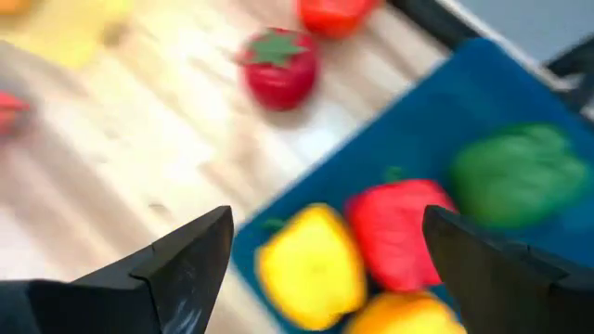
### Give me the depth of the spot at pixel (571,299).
Roughly 54 mm.

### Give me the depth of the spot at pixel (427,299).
Roughly 205 mm.

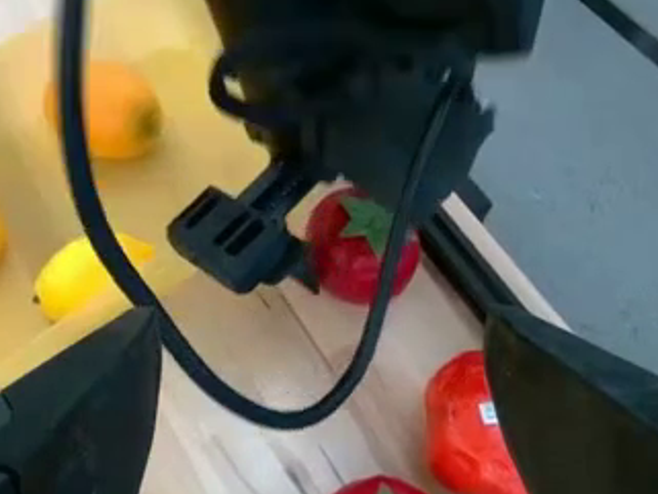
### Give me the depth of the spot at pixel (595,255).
Roughly 1459 mm.

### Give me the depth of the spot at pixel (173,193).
Roughly 437 mm.

